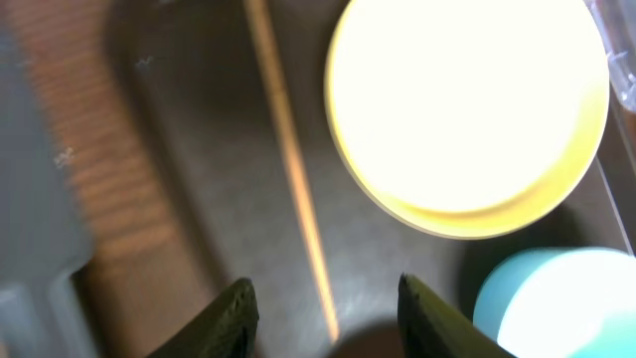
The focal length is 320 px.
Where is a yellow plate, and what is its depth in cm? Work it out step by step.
Pixel: (467, 80)
Endpoints: (329, 119), (605, 119)
Size in pixels = 605 - 329 = 276 px
Actual size ≈ 18.4 cm
Distance = focal length · actual size / size in pixels = 320 · 18.4 / 276 = 21.3 cm
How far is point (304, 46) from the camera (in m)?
0.212
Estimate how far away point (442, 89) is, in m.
0.218
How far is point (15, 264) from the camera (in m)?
0.155
